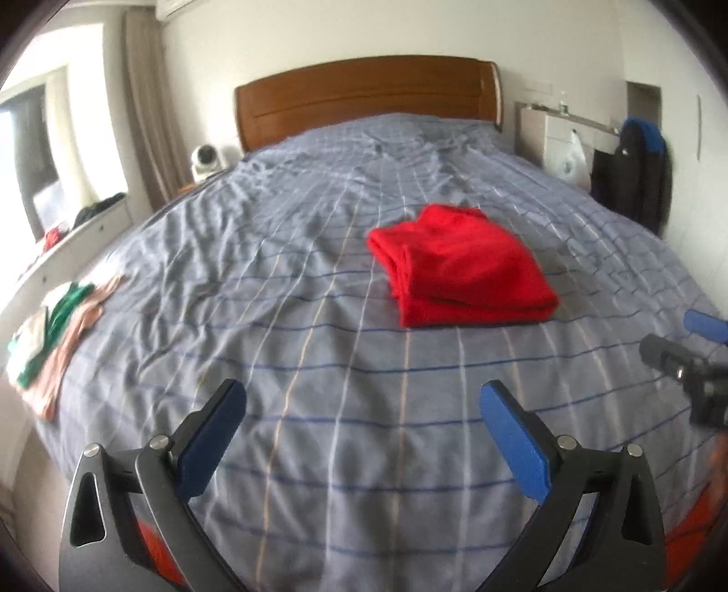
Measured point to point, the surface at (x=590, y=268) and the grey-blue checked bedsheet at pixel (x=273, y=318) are 0.45 meters apart.
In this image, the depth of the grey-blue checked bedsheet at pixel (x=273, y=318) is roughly 0.30 meters.
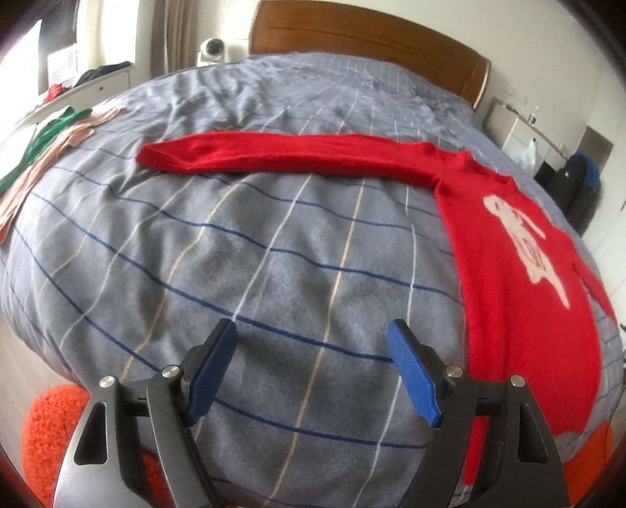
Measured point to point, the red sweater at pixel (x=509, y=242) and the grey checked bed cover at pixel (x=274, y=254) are 0.25 meters apart.
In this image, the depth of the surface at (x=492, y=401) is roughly 0.05 meters.
